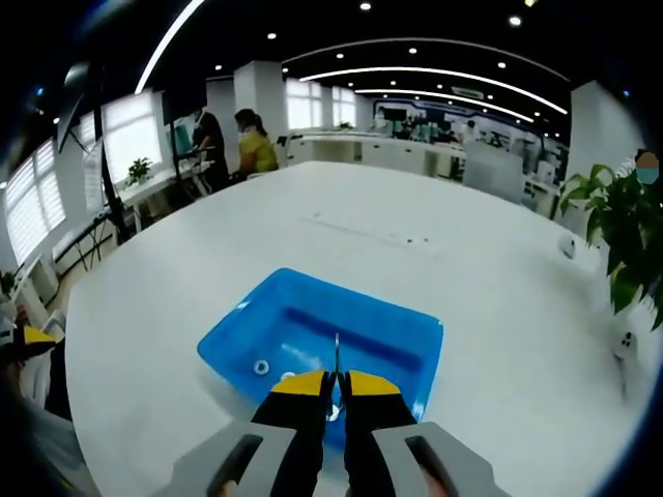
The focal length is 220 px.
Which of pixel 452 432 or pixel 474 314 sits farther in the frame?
pixel 474 314

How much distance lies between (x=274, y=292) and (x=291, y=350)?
0.200 ft

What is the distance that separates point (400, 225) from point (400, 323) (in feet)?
0.918

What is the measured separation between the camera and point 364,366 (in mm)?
185

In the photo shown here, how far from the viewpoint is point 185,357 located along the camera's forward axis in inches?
7.20

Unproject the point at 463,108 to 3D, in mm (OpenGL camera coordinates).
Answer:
(3036, 3673, -3485)

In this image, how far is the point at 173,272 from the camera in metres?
0.305

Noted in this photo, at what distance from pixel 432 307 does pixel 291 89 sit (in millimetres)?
5536

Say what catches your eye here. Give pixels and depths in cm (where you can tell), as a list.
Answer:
- tweezers (338, 360)
- blue container (233, 348): 17.6 cm
- washer (261, 368): 18.3 cm

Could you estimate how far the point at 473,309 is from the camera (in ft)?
0.769

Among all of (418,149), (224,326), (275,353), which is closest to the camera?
(224,326)

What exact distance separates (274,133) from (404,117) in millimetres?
2873

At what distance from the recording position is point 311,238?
14.83 inches

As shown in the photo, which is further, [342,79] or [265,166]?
[342,79]

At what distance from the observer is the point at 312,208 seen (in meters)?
0.490

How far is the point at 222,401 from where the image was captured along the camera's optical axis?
0.151 metres

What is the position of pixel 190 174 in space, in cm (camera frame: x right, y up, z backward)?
(-129.8, 80.9, -153.7)

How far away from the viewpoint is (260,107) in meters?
2.864
